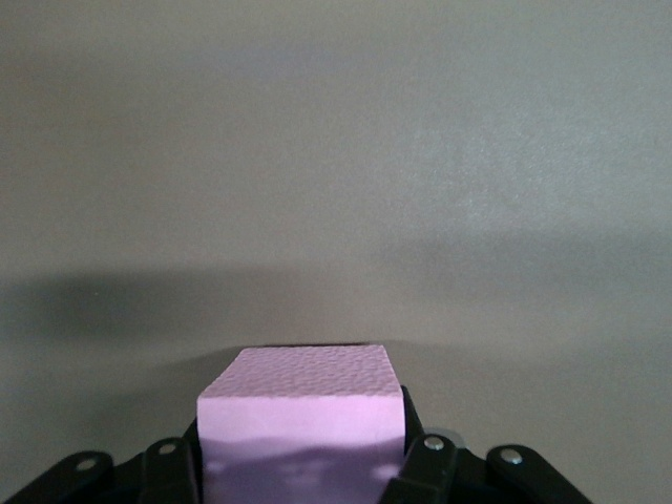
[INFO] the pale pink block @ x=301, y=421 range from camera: 11.8cm
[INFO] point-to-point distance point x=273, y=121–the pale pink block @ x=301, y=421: 12.1cm
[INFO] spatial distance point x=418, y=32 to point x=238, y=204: 10.7cm
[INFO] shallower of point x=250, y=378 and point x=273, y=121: Point x=250, y=378
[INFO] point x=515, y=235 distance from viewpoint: 17.9cm
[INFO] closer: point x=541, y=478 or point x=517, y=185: Point x=541, y=478
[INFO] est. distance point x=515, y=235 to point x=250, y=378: 12.6cm
